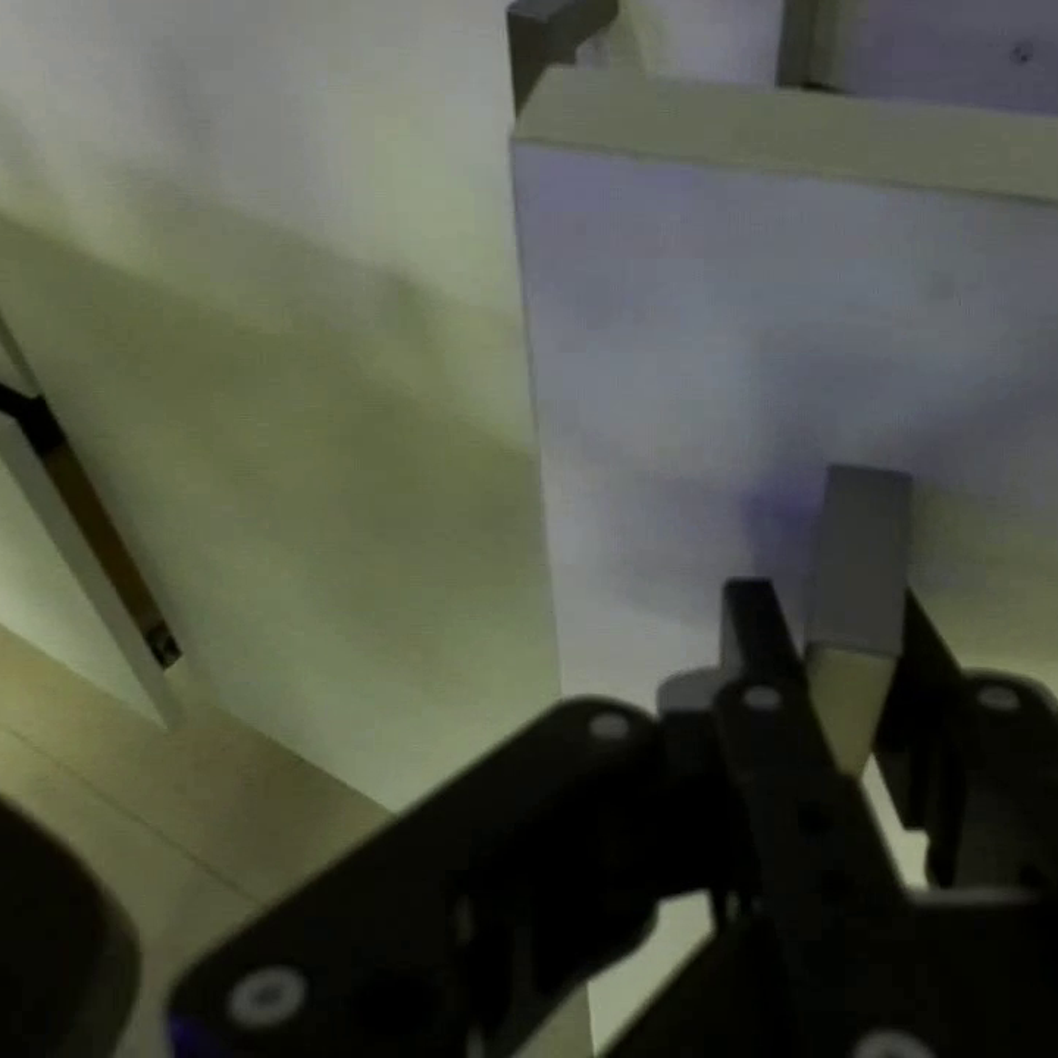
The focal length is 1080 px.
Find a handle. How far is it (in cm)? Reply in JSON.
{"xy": [863, 551], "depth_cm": 14.9}
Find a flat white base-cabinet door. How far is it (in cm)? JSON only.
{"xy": [1038, 368], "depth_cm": 14.3}
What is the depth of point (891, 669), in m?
0.14
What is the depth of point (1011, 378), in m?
0.14
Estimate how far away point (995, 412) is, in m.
0.15
